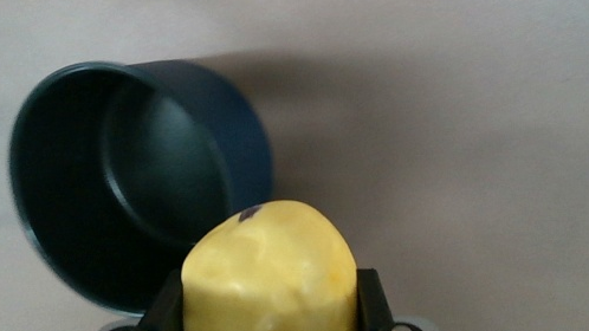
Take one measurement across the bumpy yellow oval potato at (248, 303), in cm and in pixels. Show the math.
Physical size ≈ 5.1 cm
Opposite edges: (185, 303), (355, 303)
Size in pixels = 355 − 185 = 170 px
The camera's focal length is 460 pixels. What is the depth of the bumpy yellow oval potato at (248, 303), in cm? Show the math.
Depth = focal length × physical size ÷ size in pixels = 460 × 5.1 ÷ 170 = 13.8 cm
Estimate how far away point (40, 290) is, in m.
0.451
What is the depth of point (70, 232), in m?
0.349
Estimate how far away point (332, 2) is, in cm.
30.2
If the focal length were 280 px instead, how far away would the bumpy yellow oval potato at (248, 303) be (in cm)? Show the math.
Depth = focal length × physical size ÷ size in pixels = 280 × 5.1 ÷ 170 = 8.4 cm
